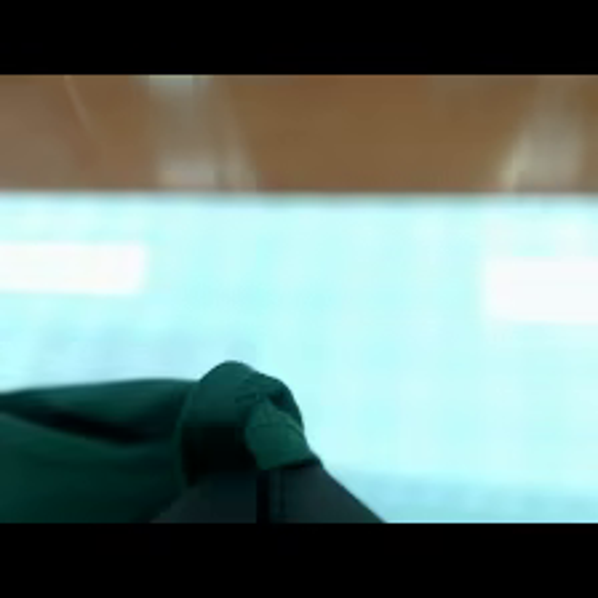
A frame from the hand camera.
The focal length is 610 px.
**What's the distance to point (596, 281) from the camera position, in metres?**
0.67 metres

